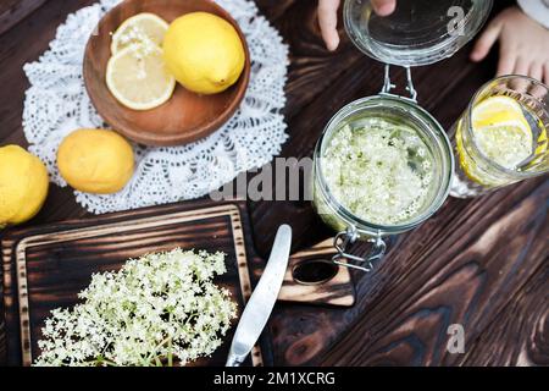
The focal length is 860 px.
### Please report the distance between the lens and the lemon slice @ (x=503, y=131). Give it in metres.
0.737

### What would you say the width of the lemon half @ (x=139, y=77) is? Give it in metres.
0.064

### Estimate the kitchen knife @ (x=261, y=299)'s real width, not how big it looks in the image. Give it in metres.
0.020

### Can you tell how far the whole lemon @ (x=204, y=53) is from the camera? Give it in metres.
0.725

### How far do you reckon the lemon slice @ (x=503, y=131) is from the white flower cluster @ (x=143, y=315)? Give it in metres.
0.343

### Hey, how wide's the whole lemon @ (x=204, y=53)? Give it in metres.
0.065

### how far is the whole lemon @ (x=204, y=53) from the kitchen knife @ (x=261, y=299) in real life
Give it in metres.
0.212

